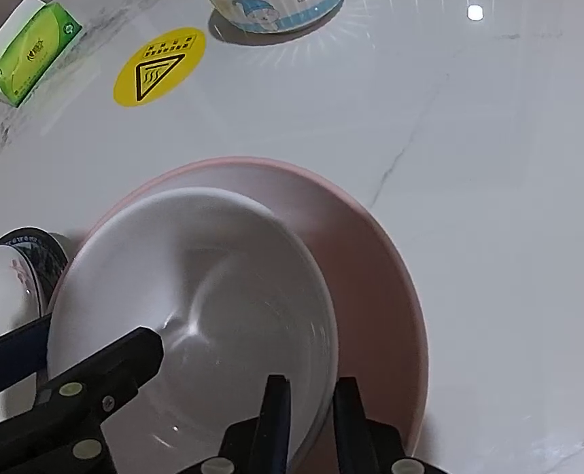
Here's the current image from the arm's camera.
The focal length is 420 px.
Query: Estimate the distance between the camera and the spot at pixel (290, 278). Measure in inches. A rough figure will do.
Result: 5 inches
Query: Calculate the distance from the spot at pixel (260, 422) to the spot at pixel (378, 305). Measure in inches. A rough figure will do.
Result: 2 inches
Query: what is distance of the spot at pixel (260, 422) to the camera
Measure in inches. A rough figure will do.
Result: 4 inches
